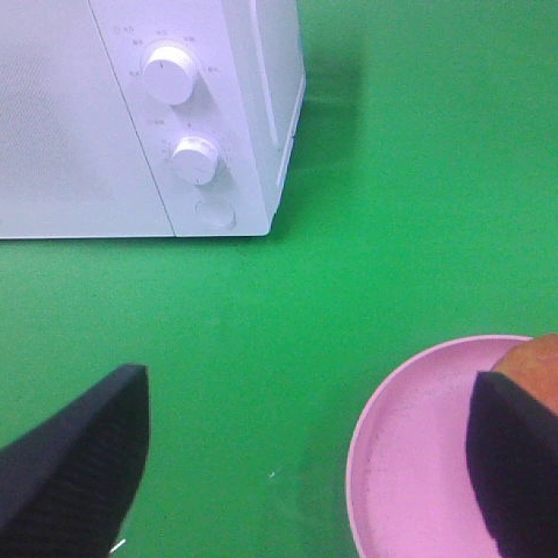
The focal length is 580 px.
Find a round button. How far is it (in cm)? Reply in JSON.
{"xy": [169, 69], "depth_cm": 41.4}
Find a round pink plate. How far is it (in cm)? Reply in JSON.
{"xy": [412, 505], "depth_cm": 36.0}
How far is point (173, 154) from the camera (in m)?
0.470
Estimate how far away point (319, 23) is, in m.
0.888
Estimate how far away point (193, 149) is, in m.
0.462
